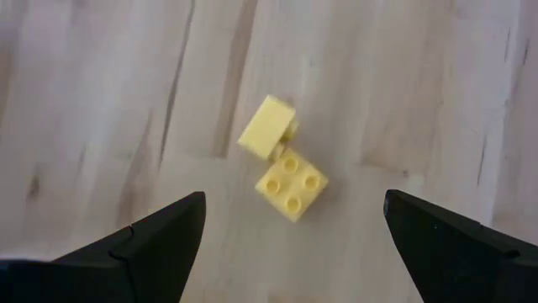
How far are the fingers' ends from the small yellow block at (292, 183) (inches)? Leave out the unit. 2.0
